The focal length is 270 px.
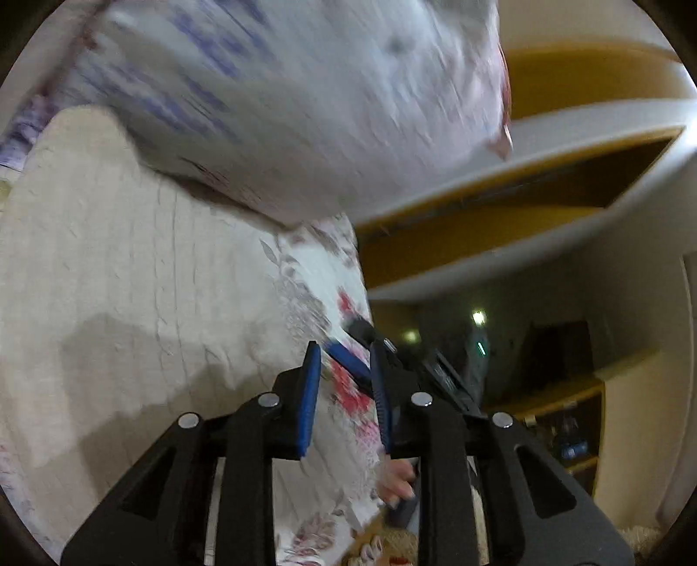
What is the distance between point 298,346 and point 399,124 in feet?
0.822

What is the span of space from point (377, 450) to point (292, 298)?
0.280 meters

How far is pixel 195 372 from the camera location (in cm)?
16.5

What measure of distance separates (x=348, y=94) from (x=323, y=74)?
25 mm

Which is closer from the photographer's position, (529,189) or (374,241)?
(529,189)

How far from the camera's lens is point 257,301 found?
0.838 ft

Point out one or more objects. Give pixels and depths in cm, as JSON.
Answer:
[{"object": "beige cloth", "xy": [131, 283], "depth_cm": 13.6}, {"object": "pillow", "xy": [305, 100], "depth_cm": 14.6}]

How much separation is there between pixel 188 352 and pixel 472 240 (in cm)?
176.9

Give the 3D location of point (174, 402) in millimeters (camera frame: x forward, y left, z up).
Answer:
(140, 121, -79)

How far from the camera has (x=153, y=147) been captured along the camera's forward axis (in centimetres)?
14.4

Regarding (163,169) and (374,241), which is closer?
(163,169)

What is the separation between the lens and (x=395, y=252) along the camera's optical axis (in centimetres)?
189.7

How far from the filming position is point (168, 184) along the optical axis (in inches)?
7.06

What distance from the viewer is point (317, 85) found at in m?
0.137

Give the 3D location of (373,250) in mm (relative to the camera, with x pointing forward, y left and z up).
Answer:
(1987, -168, 262)

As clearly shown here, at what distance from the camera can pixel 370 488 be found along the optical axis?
0.312 meters

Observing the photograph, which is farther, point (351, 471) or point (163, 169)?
point (351, 471)

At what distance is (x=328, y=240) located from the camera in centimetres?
45.3
